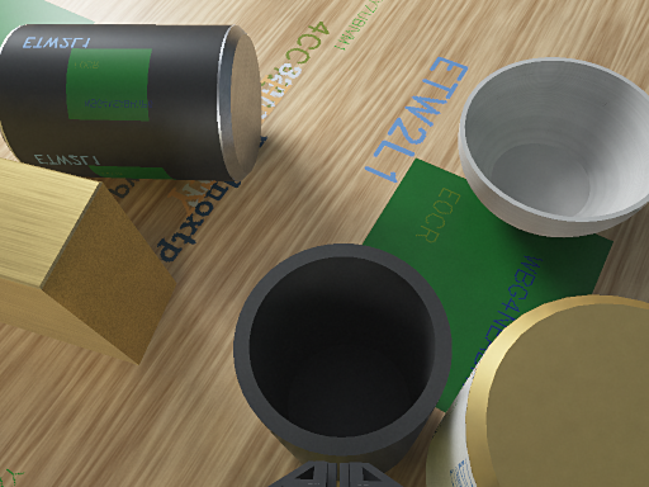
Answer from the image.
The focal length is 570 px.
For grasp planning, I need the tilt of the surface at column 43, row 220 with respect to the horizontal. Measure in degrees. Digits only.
0

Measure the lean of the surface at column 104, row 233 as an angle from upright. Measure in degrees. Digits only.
0

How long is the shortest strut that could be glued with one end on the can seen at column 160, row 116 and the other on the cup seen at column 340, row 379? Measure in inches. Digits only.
3.2

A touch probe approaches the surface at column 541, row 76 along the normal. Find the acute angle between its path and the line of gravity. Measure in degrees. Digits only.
81

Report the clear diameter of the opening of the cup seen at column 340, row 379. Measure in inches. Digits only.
2.1

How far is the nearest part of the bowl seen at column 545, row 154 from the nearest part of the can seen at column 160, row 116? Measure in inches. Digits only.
4.0

